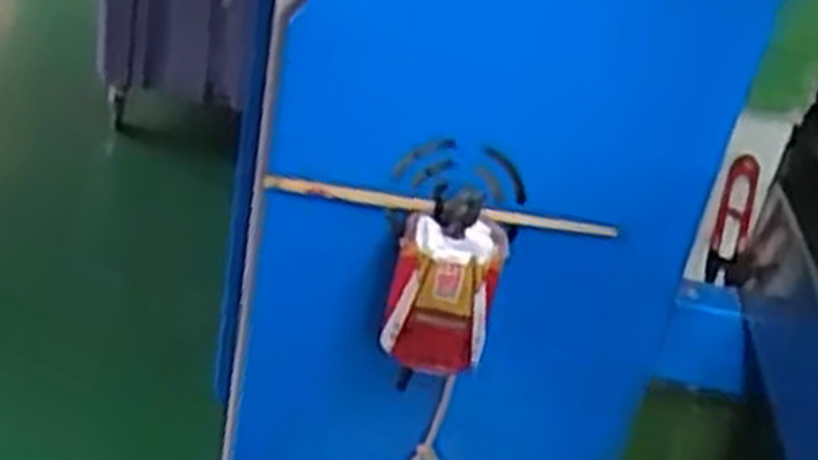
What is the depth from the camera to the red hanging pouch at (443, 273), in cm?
76.6
